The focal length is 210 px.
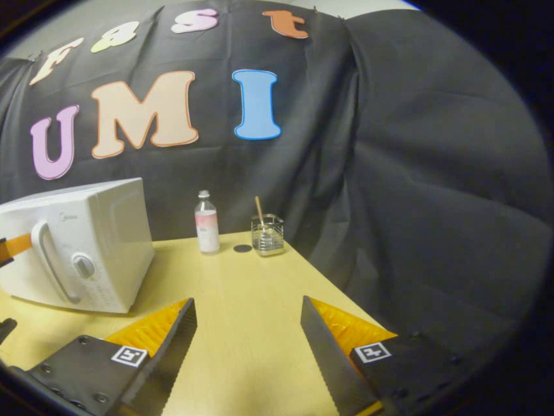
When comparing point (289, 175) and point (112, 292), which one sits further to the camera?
point (289, 175)

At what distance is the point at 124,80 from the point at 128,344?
2.651ft

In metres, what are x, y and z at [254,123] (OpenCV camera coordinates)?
(-0.063, -0.310, 0.620)

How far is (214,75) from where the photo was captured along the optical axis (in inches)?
21.04

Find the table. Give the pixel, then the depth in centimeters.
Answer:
(245, 355), 21.1 centimeters

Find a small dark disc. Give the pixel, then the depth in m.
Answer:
(242, 248), 0.577 m

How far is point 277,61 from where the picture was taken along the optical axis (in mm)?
591

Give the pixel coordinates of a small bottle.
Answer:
[206,223]

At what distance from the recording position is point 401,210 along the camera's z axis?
65.5 cm

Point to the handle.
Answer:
[50, 267]

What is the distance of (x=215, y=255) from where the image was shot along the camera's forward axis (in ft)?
1.745

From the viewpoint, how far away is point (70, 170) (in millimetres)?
425

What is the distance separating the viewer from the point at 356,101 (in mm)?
694

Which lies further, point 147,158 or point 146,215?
point 147,158

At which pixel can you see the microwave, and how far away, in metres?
[95,238], 0.208 metres

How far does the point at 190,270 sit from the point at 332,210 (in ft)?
1.983

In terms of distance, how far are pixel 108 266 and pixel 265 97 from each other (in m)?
0.685

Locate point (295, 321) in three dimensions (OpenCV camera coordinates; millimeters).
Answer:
(36, 205, 288)

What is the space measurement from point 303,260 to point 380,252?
0.432 m

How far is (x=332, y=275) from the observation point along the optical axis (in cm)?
88.8

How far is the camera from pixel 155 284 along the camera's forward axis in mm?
366

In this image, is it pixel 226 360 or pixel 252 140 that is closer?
pixel 226 360
